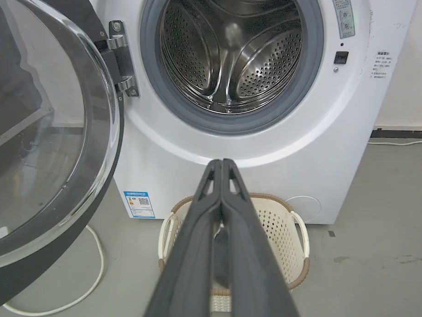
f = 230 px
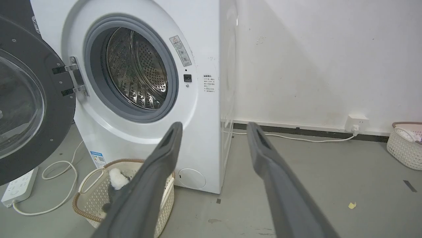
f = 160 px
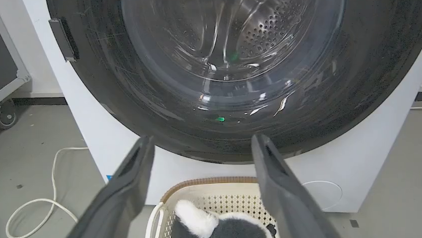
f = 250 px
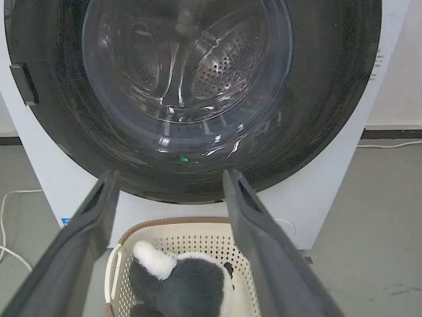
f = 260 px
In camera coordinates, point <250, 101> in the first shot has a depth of 50.3 centimetres.
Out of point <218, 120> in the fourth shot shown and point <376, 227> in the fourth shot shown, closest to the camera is point <218, 120> in the fourth shot shown.
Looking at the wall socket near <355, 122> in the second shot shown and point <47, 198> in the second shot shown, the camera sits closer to point <47, 198> in the second shot shown.
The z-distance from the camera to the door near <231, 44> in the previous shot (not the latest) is 41.3 centimetres.
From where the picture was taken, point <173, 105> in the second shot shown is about 52.2 centimetres away.
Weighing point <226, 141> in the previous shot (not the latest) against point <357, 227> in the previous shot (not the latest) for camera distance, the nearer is point <226, 141> in the previous shot (not the latest).
